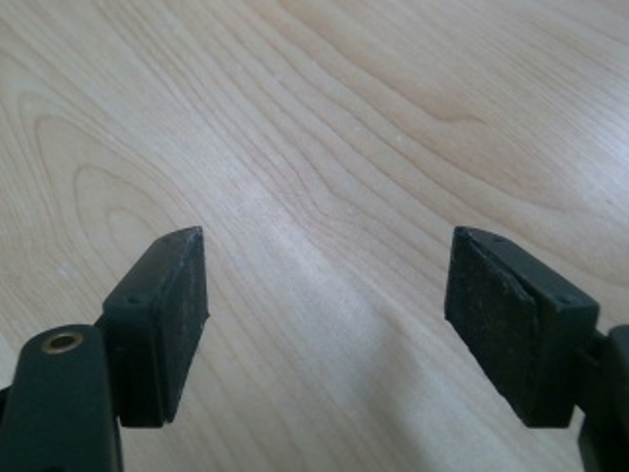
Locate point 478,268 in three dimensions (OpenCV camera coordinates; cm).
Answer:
(3.3, 0.7, 8.8)

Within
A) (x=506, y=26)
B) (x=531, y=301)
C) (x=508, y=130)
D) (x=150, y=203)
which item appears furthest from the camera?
(x=506, y=26)

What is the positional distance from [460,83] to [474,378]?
0.377 ft

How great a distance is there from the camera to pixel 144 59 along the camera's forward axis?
171 millimetres

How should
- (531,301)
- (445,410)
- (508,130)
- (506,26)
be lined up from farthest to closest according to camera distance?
(506,26) > (508,130) > (445,410) > (531,301)

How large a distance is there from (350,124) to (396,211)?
39 mm

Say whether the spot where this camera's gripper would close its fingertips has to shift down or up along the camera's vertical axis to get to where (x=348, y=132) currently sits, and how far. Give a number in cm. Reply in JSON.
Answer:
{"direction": "up", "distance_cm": 4.5}

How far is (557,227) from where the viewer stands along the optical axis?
14.9 cm

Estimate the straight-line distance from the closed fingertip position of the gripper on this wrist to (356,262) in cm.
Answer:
2.8

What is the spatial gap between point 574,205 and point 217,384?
5.28 inches

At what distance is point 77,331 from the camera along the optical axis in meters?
0.065

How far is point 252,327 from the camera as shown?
128 millimetres

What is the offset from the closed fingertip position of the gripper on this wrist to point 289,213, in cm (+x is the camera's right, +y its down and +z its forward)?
(-1.2, -1.4, 3.2)

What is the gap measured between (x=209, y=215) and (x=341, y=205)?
45mm

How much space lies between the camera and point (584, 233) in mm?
149

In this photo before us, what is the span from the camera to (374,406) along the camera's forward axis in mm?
121

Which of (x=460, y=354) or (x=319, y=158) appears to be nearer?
(x=460, y=354)

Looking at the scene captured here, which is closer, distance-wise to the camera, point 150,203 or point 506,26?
point 150,203

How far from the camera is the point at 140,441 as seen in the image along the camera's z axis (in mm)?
113

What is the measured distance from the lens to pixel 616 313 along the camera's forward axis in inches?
5.39

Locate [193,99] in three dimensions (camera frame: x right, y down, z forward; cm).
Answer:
(-4.7, -5.3, 16.4)

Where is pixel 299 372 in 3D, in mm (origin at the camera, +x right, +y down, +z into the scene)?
(-4, 39, 123)

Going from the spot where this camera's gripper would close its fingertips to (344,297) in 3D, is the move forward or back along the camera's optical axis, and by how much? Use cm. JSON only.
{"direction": "forward", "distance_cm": 2.1}

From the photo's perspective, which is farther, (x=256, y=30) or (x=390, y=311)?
(x=256, y=30)

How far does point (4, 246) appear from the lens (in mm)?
134

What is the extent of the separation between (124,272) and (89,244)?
16 millimetres

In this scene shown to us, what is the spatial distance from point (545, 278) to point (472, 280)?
0.016 metres
